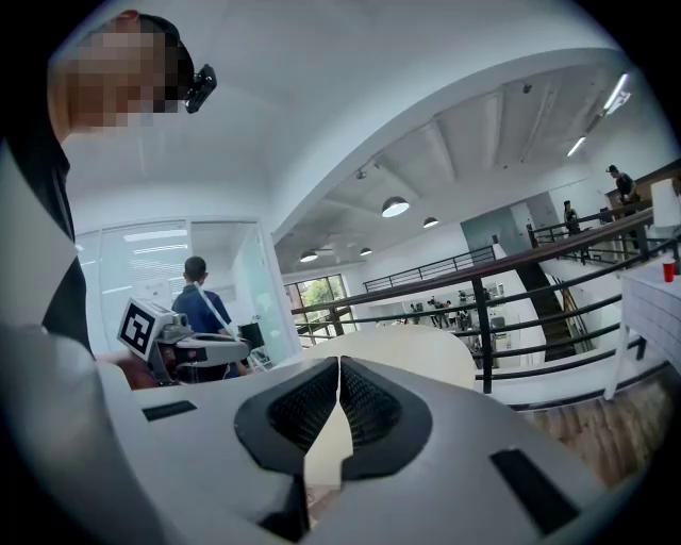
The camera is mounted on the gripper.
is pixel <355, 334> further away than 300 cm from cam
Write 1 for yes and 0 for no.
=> 0
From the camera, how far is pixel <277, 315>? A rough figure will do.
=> 210 cm
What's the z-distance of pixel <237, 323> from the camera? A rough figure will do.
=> 239 cm
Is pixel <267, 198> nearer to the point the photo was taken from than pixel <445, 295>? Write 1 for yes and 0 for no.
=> 1
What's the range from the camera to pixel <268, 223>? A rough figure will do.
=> 222 cm
